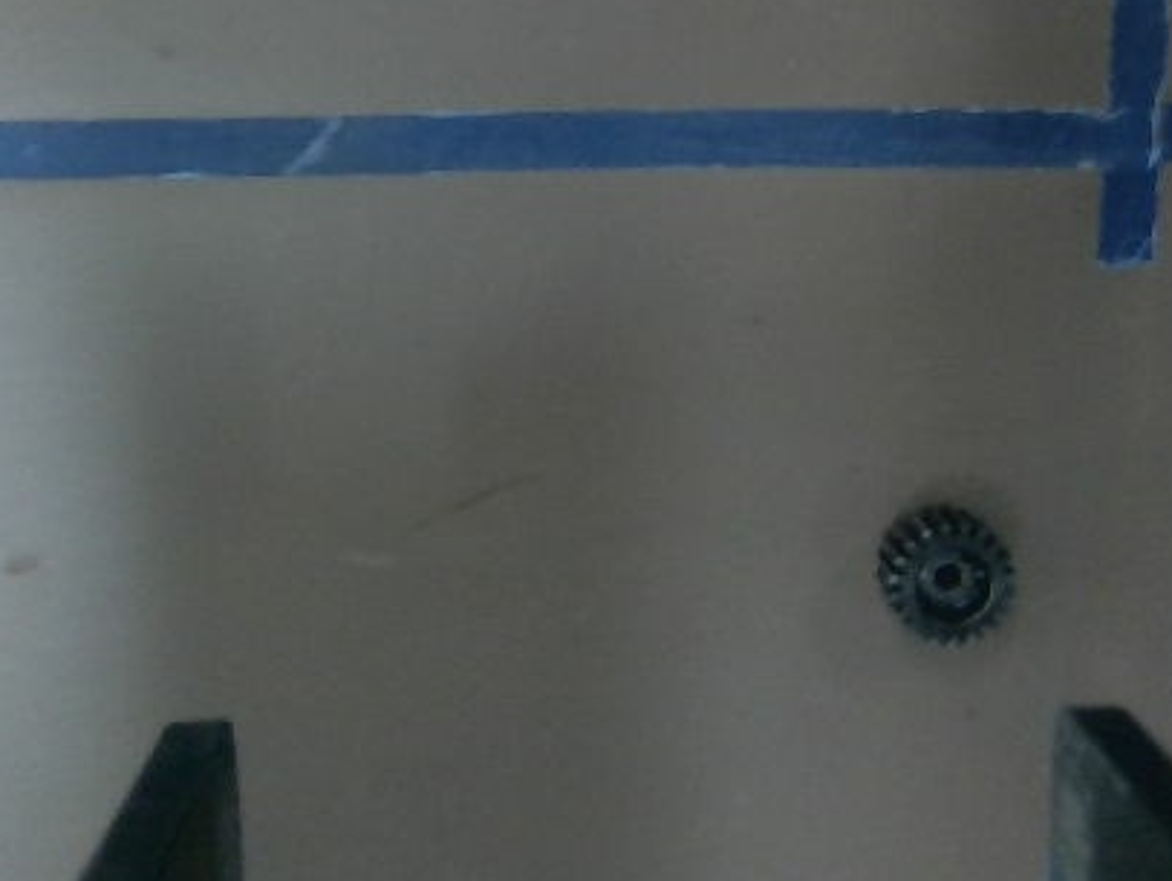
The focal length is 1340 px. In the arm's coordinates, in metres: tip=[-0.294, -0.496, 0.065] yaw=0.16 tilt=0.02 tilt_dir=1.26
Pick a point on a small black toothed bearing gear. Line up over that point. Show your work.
Small black toothed bearing gear: at (948, 576)
Spot straight below the gripper: (599, 550)
Error right in the picture ≈ 0.061 m
Error up in the picture ≈ -0.006 m
Picture right, in the arm's axes = (cos(yaw), sin(yaw)) = (cos(0.16), sin(0.16)) = (0.987, 0.159)
Picture up, in the arm's axes = (-sin(yaw), cos(yaw)) = (-0.159, 0.987)
Move = error right × picture right + error up × picture up = 0.061 × (0.987, 0.159) + (-0.006) × (-0.159, 0.987) = (0.061, 0.004) m
Target = tip + move = (-0.294, -0.496) + (0.061, 0.004) = (-0.233, -0.492) m
Distance to move = √(0.061² + 0.004²) = 0.061 m
Lined up before moving (within 0.02 m)? 0.061 ≥ 0.02, so no
